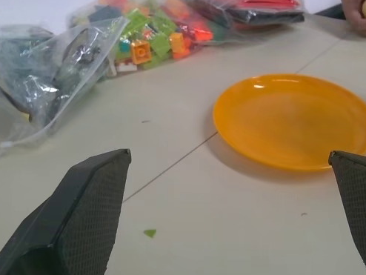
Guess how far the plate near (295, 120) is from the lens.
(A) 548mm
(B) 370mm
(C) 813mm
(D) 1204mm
B
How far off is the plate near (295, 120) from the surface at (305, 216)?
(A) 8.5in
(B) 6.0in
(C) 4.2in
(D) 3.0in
B
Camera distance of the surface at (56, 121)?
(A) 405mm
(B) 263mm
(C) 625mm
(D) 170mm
A
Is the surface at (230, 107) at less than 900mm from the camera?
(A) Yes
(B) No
A
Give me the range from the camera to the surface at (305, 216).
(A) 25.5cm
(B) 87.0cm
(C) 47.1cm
A
